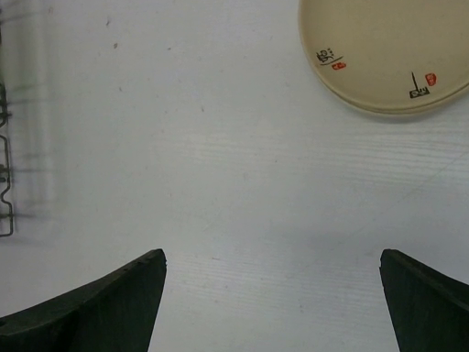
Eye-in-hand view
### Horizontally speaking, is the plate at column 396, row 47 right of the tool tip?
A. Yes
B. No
A

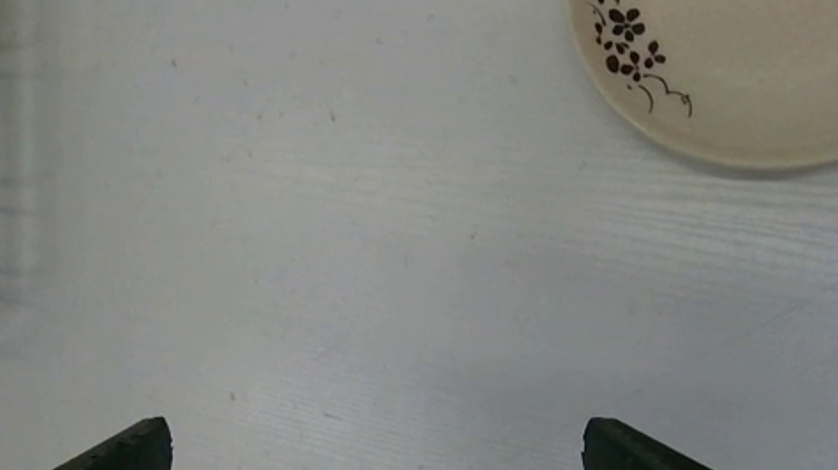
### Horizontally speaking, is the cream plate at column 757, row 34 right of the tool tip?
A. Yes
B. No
A

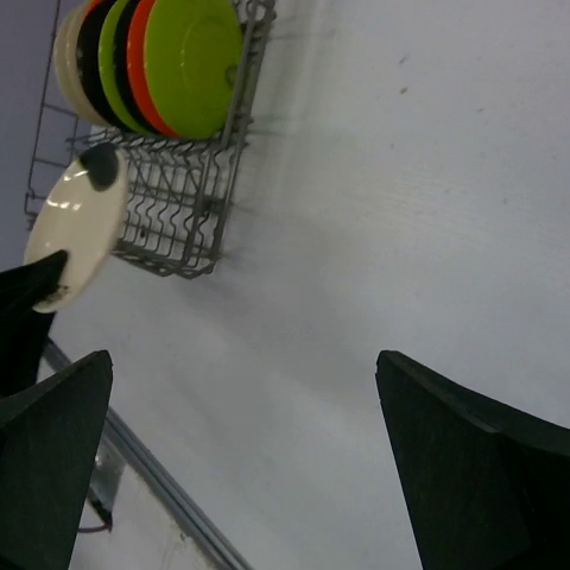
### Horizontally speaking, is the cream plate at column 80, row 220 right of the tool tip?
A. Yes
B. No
B

